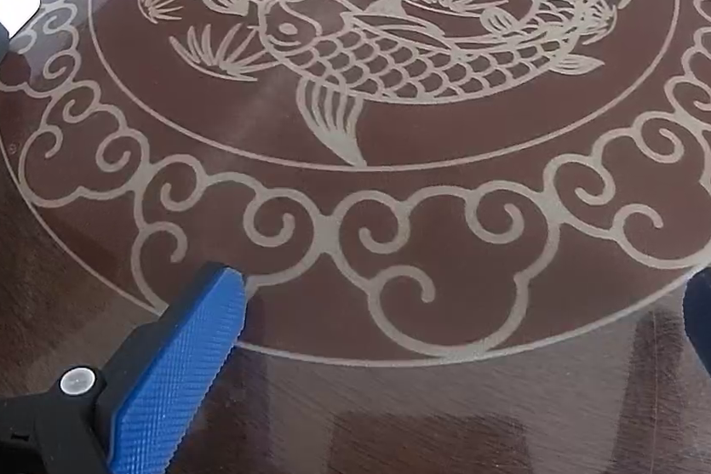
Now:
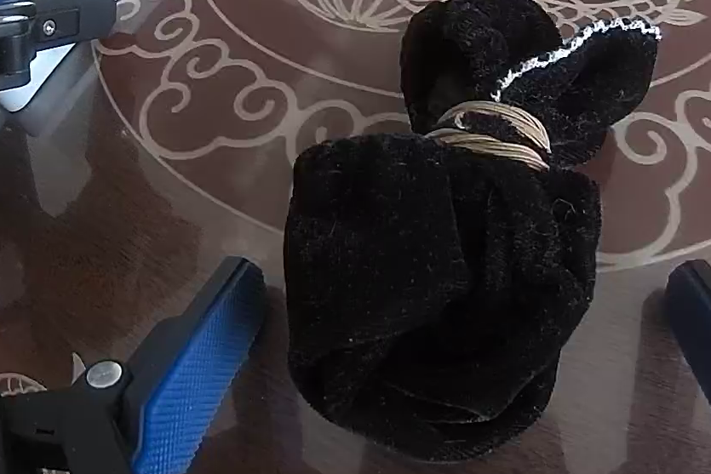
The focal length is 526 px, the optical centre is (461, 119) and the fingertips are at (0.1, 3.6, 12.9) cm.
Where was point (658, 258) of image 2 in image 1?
[499, 352]
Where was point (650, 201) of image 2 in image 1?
[493, 287]
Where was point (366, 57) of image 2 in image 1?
[221, 108]
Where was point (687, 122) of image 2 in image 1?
[555, 193]
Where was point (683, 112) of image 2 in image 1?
[552, 181]
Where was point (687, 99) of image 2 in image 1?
[560, 165]
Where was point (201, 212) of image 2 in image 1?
[59, 263]
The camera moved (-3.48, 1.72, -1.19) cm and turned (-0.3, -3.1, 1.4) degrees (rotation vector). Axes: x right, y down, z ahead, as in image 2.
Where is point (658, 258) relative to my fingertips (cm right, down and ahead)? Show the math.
In image 1: (499, 352)
Lens distortion: too large to triangulate
Estimated depth ~ 12.2 cm
Right of the camera ~ 5.0 cm
Down from the camera ~ 3.5 cm
Offset = (right, down, depth) - fingertips = (5.0, 3.5, 12.2) - (0.1, 3.6, 12.9) = (4.9, -0.1, -0.7) cm
Between the fingers? maybe
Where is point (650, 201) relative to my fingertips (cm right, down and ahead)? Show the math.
In image 1: (493, 287)
Lens distortion: small
Corrected for the turn = (493, 287) rotated by (0.3, 3.1, -1.4) degrees = (526, 284)
Shift in x = 526 - 650 = -124 px
Pixels from centre = 526 - 461 = 65 px
Depth = (focal length * move right - pixels from centre * move ahead) / shift = (526 * (-3.48) - 65 * (-1.19)) / (-124) = (-1830.48 - (-77.35)) / (-124) = -1753.13 / (-124) = 14.1 cm
Right of the camera ~ 5.4 cm
Down from the camera ~ 2.3 cm
Offset = (right, down, depth) - fingertips = (5.4, 2.3, 14.1) - (0.1, 3.6, 12.9) = (5.3, -1.3, 1.2) cm
Between the fingers? no
